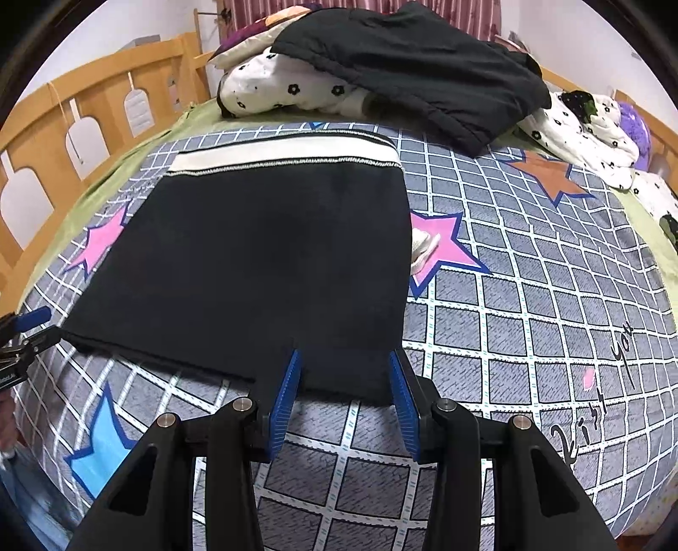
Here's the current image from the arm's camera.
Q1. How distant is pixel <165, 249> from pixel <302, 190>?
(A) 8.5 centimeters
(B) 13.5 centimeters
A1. (B)

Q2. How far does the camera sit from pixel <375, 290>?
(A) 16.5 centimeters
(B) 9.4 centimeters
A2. (A)

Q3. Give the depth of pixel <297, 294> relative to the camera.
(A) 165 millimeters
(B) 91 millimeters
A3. (A)

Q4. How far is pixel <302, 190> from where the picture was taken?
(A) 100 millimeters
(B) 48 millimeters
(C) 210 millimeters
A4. (C)

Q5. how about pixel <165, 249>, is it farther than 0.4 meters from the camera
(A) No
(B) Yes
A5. (A)

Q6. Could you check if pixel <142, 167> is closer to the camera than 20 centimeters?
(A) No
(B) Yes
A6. (A)

